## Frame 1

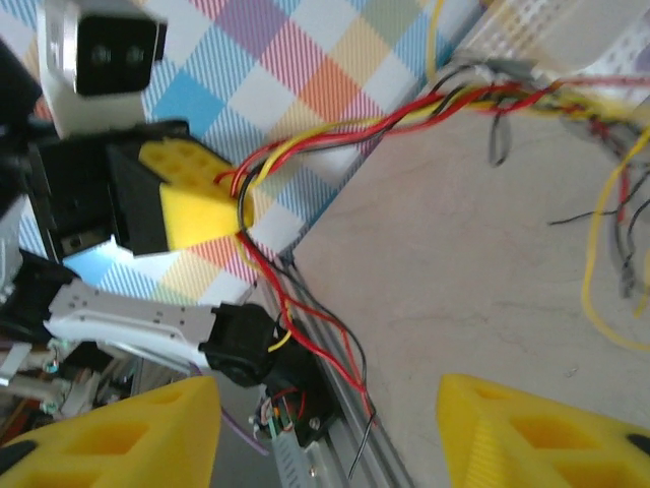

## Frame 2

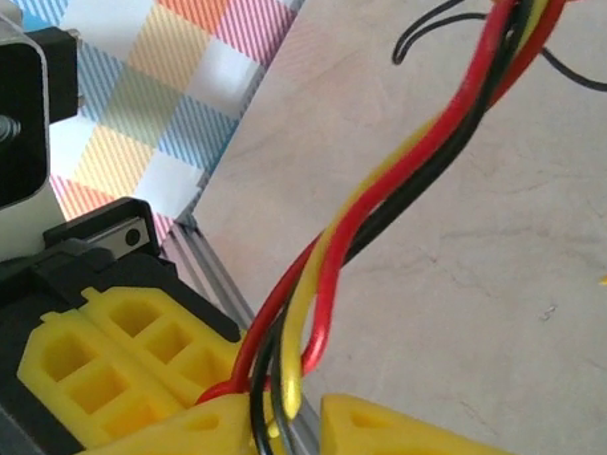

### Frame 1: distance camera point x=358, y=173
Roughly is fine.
0.74 metres

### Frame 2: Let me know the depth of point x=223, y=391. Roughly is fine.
0.10 metres

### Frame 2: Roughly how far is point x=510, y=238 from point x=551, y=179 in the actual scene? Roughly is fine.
0.04 metres

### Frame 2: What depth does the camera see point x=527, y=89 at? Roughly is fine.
0.35 metres

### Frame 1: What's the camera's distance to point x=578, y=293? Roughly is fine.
0.33 metres

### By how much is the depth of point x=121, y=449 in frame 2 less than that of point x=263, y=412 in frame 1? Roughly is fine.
0.48 metres

